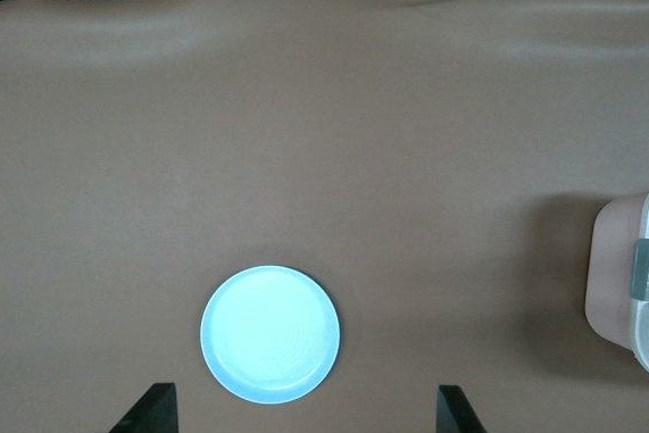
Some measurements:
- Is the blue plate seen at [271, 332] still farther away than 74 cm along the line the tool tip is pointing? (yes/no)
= No
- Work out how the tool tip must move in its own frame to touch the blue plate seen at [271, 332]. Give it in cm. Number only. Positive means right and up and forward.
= (-7.7, -9.7, 43.1)
